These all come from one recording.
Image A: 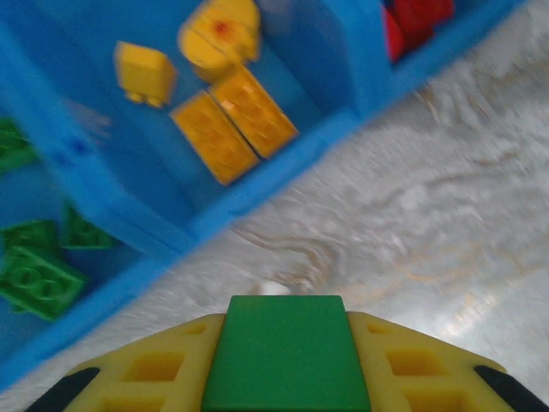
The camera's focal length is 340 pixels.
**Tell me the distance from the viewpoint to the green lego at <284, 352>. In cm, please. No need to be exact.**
7

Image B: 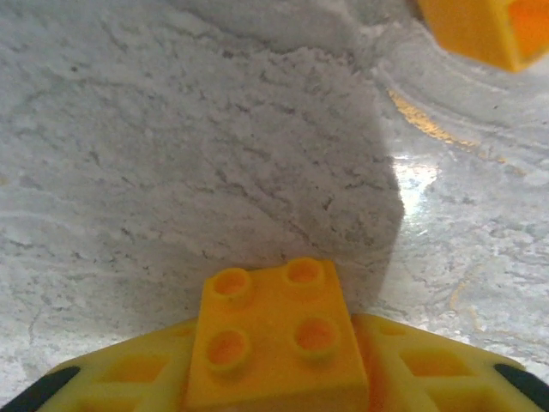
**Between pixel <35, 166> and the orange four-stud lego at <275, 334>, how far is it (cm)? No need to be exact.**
6

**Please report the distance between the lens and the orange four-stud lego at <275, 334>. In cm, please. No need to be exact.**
7

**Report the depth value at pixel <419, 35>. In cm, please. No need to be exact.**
6

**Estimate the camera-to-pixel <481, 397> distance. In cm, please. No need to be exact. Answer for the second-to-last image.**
5

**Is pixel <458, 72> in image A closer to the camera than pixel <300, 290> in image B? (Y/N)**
N

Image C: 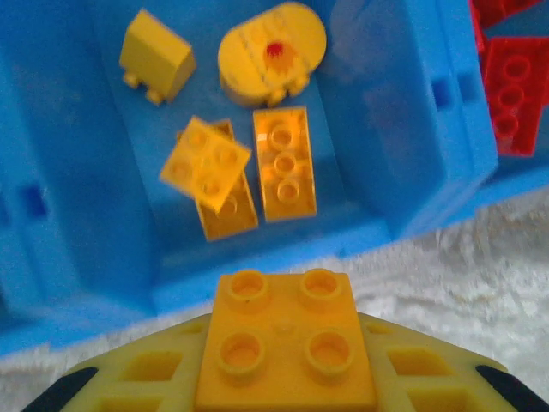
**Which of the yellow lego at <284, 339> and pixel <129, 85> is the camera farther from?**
pixel <129, 85>

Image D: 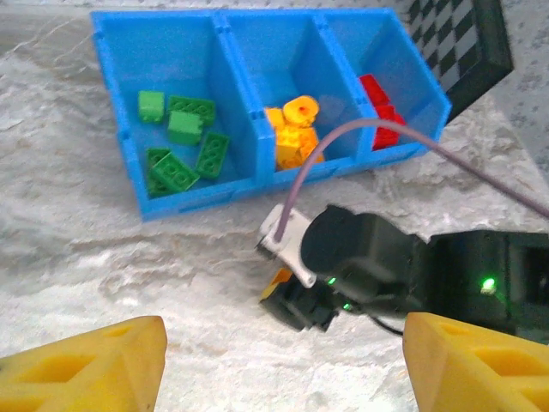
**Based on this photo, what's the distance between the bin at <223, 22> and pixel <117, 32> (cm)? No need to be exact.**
13

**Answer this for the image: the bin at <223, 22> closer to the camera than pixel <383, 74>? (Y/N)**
Y

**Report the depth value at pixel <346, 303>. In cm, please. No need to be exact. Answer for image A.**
26

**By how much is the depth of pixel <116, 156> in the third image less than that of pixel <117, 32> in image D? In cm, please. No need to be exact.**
23

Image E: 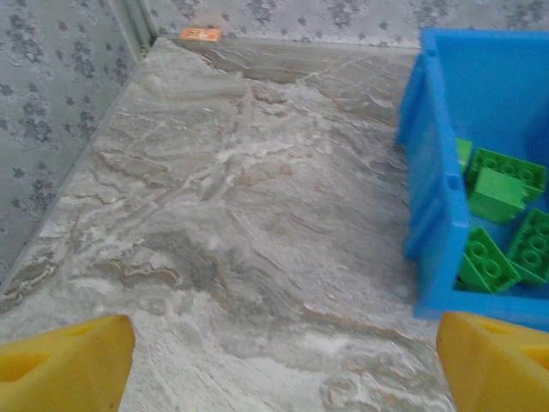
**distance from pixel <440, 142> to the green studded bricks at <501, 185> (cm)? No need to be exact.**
12

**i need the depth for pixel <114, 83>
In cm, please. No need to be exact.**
51

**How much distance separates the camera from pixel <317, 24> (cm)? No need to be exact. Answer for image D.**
49

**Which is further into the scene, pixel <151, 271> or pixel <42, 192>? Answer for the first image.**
pixel <42, 192>

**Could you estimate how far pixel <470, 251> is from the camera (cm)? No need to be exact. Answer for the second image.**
8

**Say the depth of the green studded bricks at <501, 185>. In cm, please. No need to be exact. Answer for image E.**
30

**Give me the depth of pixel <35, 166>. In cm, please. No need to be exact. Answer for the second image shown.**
6

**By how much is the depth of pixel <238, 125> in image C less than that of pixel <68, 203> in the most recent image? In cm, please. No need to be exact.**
14

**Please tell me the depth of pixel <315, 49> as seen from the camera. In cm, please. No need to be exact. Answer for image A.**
21

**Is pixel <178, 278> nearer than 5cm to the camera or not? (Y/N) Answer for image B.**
N

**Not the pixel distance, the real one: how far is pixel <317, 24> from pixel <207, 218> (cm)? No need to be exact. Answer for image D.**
32

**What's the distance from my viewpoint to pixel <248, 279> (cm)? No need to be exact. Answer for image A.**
26

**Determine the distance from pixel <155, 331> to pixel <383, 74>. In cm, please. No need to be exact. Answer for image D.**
61

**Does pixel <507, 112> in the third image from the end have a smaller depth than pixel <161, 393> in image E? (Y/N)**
Y

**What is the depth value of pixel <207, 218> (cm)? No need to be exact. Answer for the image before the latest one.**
45

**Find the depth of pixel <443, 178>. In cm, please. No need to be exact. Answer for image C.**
12

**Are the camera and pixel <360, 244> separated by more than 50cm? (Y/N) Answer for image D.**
N

